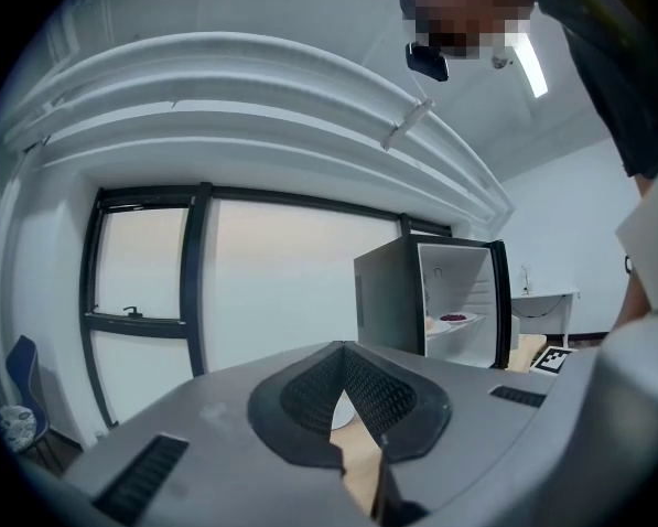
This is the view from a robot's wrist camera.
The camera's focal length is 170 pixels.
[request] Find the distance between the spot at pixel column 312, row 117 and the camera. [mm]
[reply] 711 mm
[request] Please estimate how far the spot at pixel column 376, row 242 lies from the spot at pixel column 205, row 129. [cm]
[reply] 143.1 cm
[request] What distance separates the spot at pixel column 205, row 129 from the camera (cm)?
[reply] 66.6 cm
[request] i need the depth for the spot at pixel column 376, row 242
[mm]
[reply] 1370 mm
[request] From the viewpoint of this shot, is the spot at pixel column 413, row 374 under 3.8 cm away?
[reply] no
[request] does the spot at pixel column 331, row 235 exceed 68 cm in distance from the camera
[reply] yes
